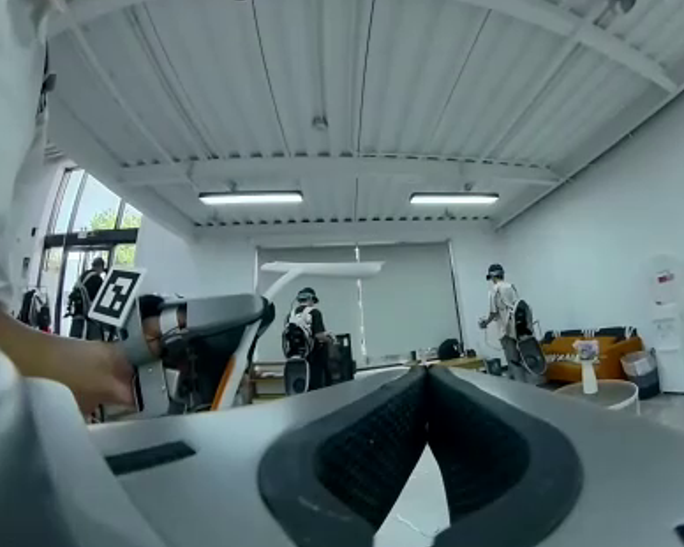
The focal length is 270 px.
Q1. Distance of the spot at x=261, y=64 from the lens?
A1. 5.5 feet

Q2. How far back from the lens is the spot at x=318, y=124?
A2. 7.5 feet

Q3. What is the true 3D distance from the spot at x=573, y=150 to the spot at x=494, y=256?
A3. 8.3 feet

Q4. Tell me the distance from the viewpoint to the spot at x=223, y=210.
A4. 14.0 feet

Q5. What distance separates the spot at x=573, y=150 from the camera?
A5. 7.4 feet

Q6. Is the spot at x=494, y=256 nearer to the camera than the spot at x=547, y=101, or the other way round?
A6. The spot at x=547, y=101

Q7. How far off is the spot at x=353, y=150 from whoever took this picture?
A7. 8.9 feet

